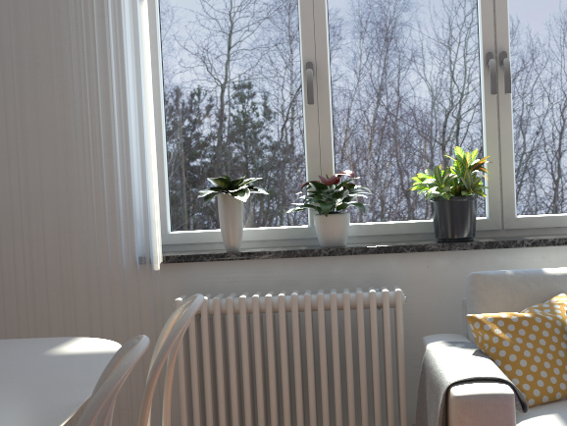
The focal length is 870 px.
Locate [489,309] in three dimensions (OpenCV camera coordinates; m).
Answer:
(0.74, 0.35, 3.10)

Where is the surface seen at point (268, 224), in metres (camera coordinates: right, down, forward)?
(-0.07, 0.05, 3.76)

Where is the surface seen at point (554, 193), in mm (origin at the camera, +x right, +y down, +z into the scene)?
(1154, -81, 3679)

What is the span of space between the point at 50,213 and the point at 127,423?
893mm

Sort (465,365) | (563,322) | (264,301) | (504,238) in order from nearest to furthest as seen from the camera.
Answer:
(465,365)
(563,322)
(264,301)
(504,238)

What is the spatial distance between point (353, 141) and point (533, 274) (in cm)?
100

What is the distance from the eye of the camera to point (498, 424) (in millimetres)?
2334

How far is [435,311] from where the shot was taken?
347 cm

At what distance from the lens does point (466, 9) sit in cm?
368

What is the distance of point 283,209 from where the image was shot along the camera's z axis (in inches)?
148

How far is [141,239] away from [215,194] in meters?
0.34

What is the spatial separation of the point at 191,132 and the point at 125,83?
1.36 ft

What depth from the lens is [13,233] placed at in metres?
3.48

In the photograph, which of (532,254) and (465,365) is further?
(532,254)

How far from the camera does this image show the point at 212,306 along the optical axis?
11.0 ft

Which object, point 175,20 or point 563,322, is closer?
point 563,322

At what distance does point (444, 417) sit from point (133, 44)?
1.89 meters

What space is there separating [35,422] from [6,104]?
2.16 metres

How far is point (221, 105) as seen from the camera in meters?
3.76

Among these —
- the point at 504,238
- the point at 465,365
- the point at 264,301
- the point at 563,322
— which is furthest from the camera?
the point at 504,238

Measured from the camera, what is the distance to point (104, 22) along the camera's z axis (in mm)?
3442

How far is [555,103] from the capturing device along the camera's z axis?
367 cm

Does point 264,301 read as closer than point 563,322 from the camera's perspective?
No
